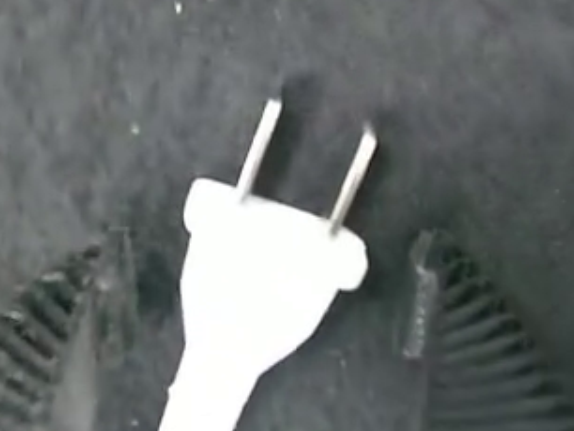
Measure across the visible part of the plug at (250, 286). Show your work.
Physical size ≈ 2.1 cm
Edges: (181, 278), (336, 296)
Size in the image = sqrt((336 - 181)^2 + (296 - 278)^2) = 156 px
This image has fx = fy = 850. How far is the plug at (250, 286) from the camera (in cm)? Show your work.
Distance = focal length * physical size / size in the image = 850 * 2.1 / 156 = 11.4 cm
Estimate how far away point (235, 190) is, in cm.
11.5
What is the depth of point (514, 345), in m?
0.10
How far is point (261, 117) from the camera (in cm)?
11.3
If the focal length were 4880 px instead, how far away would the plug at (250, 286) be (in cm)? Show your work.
Distance = focal length * physical size / size in the image = 4880 * 2.1 / 156 = 65.7 cm
